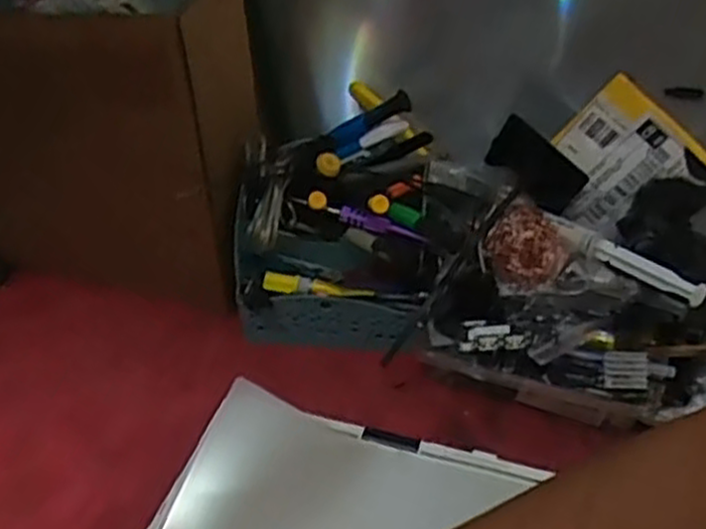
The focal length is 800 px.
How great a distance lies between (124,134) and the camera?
1.690 ft

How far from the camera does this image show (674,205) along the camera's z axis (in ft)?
1.917

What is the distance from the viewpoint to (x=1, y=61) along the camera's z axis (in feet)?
1.628

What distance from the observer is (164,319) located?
0.621 metres

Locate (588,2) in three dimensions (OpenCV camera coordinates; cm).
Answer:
(21.3, -23.8, 72.2)

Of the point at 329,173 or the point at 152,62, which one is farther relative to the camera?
the point at 329,173

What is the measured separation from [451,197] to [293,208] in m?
0.114

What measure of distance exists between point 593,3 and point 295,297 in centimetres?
39.5

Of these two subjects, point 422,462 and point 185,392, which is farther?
point 185,392

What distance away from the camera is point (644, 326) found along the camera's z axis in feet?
1.836

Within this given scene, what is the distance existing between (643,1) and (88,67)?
0.498 meters

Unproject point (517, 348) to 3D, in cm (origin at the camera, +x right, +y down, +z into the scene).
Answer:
(11.1, 5.7, 53.8)

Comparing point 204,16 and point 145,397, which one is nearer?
point 204,16

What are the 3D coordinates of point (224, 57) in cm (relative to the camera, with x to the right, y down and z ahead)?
(-8.4, -13.5, 52.2)

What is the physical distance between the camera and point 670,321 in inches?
22.11

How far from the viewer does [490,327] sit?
0.546 meters

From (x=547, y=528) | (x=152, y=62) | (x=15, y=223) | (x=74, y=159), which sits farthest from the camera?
(x=15, y=223)

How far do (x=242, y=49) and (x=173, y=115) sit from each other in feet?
0.306

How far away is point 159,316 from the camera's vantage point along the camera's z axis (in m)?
0.622

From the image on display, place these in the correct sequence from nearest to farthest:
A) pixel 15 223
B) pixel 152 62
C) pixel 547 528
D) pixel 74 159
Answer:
pixel 547 528 < pixel 152 62 < pixel 74 159 < pixel 15 223

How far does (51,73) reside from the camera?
1.627 feet

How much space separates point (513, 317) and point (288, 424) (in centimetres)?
17.6

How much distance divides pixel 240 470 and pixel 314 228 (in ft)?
0.616
